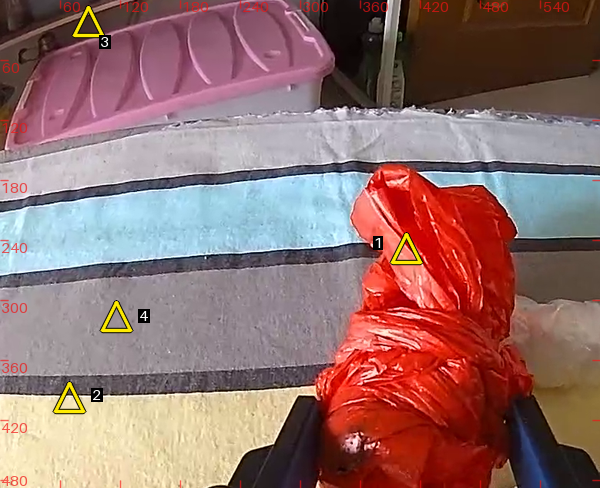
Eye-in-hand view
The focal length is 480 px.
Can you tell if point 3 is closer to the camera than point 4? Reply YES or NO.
NO
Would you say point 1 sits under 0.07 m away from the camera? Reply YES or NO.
NO
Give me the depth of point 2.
0.152 m
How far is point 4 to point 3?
0.959 m
